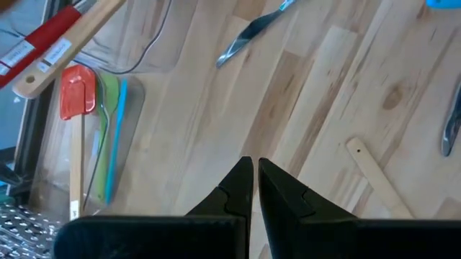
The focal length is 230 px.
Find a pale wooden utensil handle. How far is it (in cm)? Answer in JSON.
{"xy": [47, 67], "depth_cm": 23.4}
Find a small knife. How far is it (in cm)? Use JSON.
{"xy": [258, 25], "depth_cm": 31.1}
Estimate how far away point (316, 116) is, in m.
0.317
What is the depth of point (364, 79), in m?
0.300
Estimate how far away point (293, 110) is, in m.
0.321
